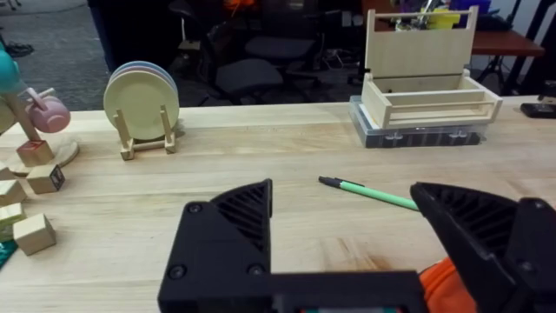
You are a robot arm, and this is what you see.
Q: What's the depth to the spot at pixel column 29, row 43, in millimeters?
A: Approximately 3624 millimeters
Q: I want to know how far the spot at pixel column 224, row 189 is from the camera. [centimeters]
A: Approximately 45.1 centimeters
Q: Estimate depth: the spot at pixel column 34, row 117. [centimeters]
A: Approximately 49.4 centimeters
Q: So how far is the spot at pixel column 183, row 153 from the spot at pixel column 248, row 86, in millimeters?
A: Approximately 1334 millimeters
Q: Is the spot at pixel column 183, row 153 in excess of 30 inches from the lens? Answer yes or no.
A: No
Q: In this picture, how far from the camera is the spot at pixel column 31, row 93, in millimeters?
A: Approximately 486 millimeters
